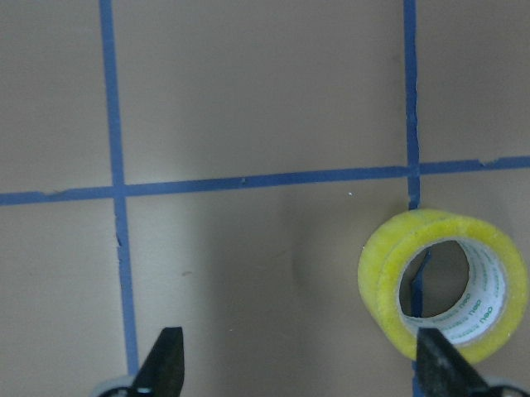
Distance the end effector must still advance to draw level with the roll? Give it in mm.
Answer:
93 millimetres
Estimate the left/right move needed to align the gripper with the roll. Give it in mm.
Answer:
right by 134 millimetres
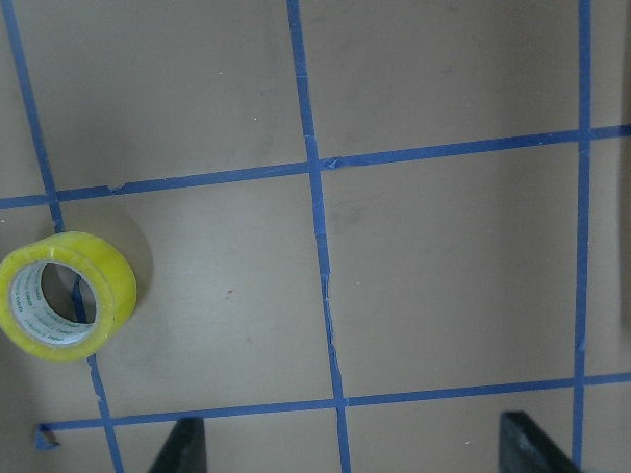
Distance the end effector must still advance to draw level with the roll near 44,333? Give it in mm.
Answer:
285 millimetres
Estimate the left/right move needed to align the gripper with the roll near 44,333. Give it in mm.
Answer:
left by 264 millimetres
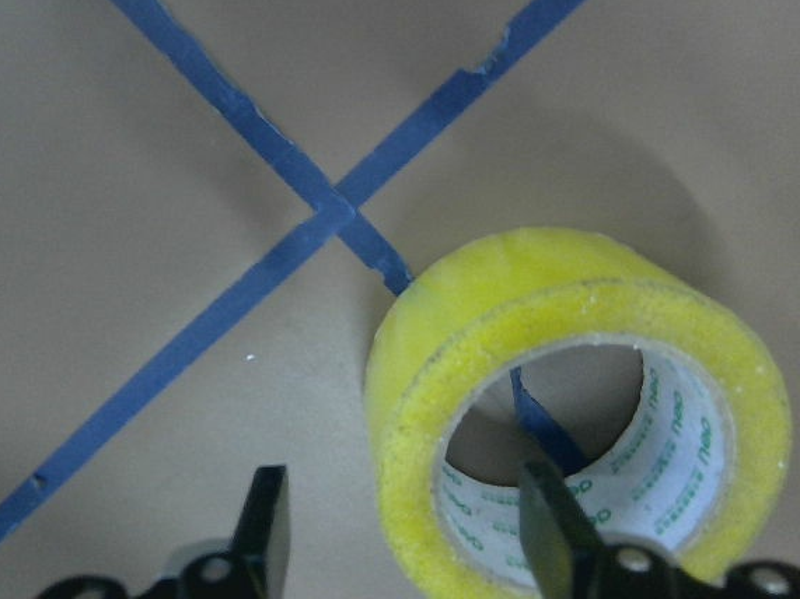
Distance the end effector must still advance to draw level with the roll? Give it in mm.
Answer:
29 millimetres
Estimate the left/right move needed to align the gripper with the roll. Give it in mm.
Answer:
right by 86 millimetres
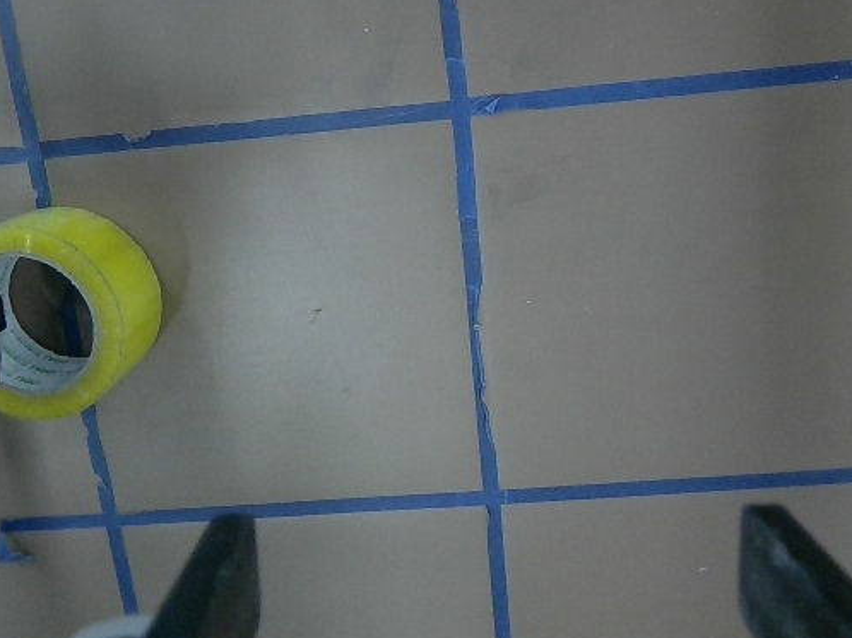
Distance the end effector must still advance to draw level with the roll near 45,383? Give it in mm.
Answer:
283 millimetres
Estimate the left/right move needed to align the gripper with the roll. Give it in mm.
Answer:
left by 233 millimetres
